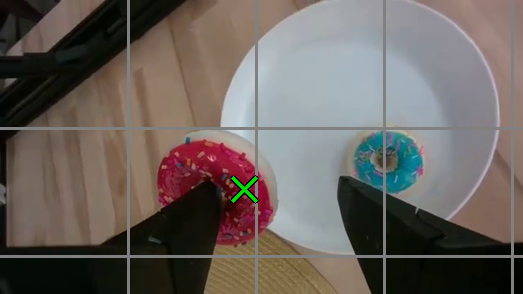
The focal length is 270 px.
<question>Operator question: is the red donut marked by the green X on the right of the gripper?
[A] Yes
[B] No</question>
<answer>B</answer>
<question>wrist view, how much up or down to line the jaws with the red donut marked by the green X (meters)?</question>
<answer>up 0.008 metres</answer>
